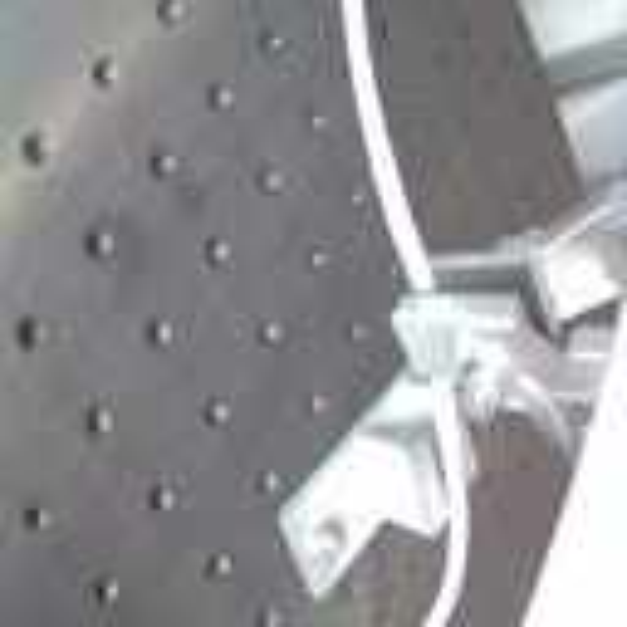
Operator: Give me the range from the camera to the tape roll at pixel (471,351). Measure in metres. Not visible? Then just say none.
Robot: none
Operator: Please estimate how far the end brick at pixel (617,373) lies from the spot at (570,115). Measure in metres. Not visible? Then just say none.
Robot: none
